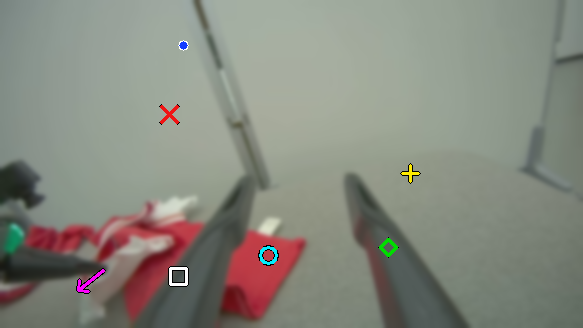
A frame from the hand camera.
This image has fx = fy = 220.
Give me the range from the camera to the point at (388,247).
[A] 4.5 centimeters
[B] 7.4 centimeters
B

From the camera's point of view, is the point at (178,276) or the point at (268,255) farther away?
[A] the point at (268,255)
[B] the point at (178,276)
A

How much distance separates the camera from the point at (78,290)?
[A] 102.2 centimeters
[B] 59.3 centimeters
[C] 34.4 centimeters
C

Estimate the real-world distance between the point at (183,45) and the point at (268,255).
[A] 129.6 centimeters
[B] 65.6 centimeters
B

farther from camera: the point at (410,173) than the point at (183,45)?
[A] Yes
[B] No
B

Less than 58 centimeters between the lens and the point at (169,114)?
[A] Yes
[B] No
B

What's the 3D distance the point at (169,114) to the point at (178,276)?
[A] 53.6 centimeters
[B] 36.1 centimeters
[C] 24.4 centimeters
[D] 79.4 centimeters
D

